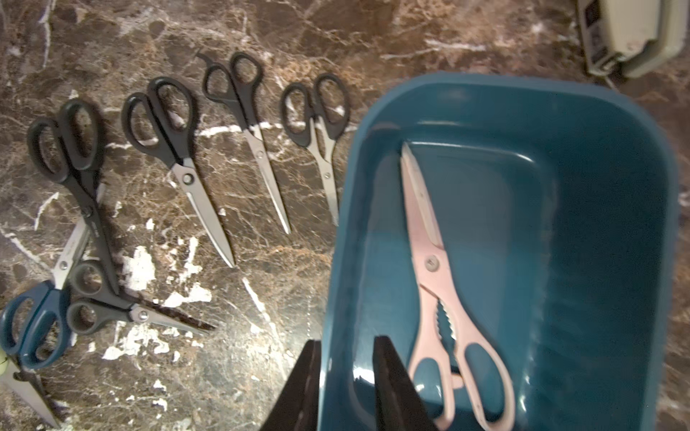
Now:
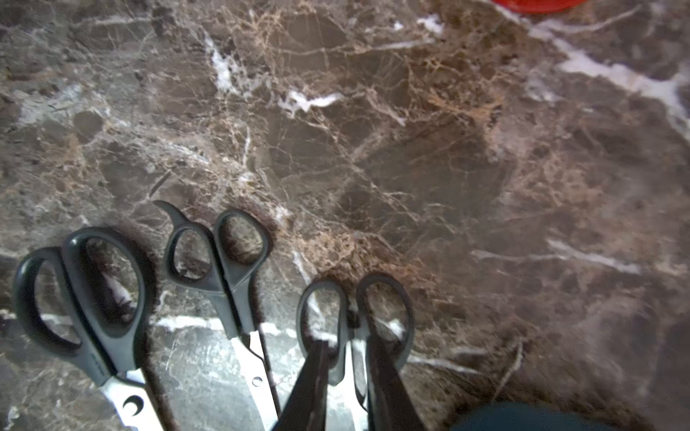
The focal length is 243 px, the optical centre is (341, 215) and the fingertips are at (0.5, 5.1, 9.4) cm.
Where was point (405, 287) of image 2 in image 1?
[343, 83]
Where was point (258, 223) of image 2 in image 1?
[254, 62]
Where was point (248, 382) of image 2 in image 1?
[255, 156]
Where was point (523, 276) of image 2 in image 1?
[413, 64]
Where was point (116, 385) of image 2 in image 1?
[178, 166]
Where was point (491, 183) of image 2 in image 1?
[387, 14]
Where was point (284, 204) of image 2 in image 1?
[268, 50]
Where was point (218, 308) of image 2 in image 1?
[234, 113]
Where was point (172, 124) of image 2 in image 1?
[203, 18]
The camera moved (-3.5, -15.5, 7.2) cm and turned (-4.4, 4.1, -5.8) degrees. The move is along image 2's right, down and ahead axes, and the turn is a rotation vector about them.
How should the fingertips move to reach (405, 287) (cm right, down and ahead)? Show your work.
Match in image 1: (343, 83)
Lens distortion: small, but non-square pixels can throw off triangulation
Estimated depth ≈ 12.6 cm
Right of the camera ≈ 3.3 cm
Down from the camera ≈ 3.5 cm
From the fingertips = (right, down, depth) − fingertips = (3.3, 3.5, 12.6) − (0.5, 5.1, 9.4) = (2.8, -1.6, 3.2) cm
Between the fingers? no
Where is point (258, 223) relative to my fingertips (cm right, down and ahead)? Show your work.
Match in image 1: (254, 62)
Lens distortion: small
Without the rotation = (254, 62) rotated by (4.4, -4.1, 5.8) degrees = (247, 20)
Disparity in y = 20 − 223 = -203 px
Pixels from centre = 20 − 215 = -195 px
Depth = (focal length × move down − pixels from centre × move ahead) ÷ disparity = (243 × (-15.5) − (-195) × 7.2) ÷ (-203) = (-3766.5 − (-1404)) ÷ (-203) = -2362.5 ÷ (-203) = 11.6 cm
Right of the camera = (x − centre x) × depth ÷ focal length = (258 − 341) × 11.6 ÷ 243 = -4.0 cm
Down from the camera = (y − centre y) × depth ÷ focal length = (223 − 215) × 11.6 ÷ 243 = 0.4 cm
From the fingertips = (right, down, depth) − fingertips = (-4.0, 0.4, 11.6) − (0.5, 5.1, 9.4) = (-4.5, -4.7, 2.2) cm
Between the fingers? no
